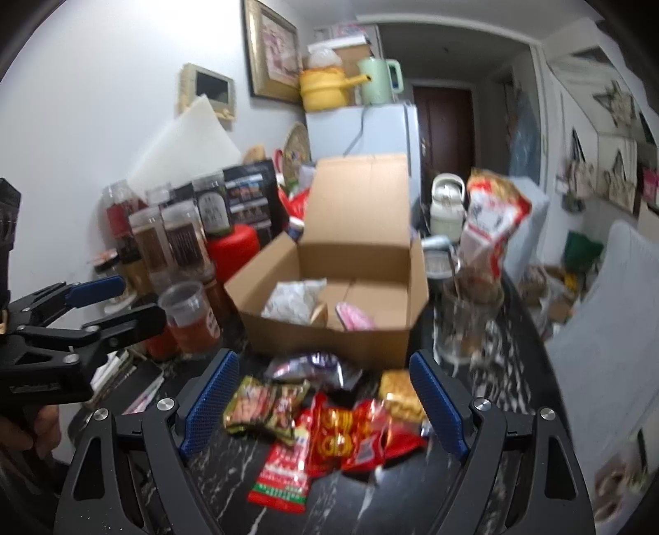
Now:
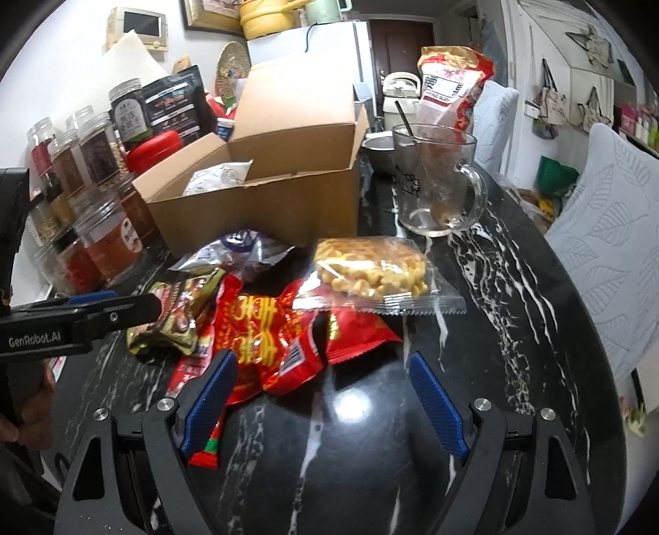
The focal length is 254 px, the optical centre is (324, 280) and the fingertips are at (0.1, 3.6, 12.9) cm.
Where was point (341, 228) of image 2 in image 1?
[396, 360]
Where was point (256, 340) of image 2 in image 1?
[340, 441]
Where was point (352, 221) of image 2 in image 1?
[403, 355]
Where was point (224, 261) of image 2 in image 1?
[308, 374]
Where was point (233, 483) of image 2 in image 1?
[313, 522]
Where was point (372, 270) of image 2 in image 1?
[417, 405]
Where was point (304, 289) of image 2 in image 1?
[371, 409]
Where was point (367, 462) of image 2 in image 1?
[401, 512]
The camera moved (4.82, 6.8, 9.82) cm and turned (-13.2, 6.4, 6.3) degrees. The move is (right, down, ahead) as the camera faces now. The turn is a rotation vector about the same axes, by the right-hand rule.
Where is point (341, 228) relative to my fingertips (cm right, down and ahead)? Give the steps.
Match in image 1: (396, 360)
Lens distortion: too large to triangulate
Depth by eye ≈ 23.2 cm
Right of the camera ≈ 1.6 cm
Down from the camera ≈ -4.9 cm
From the fingertips = (right, down, depth) − fingertips = (1.6, -4.9, 23.2) − (0.1, 3.6, 12.9) = (1.5, -8.5, 10.3) cm
Between the fingers? no
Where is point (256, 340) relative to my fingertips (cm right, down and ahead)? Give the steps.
Match in image 1: (340, 441)
Lens distortion: too large to triangulate
Depth by eye ≈ 15.3 cm
Right of the camera ≈ -4.3 cm
Down from the camera ≈ 3.8 cm
From the fingertips = (right, down, depth) − fingertips = (-4.3, 3.8, 15.3) − (0.1, 3.6, 12.9) = (-4.4, 0.2, 2.4) cm
Between the fingers? no
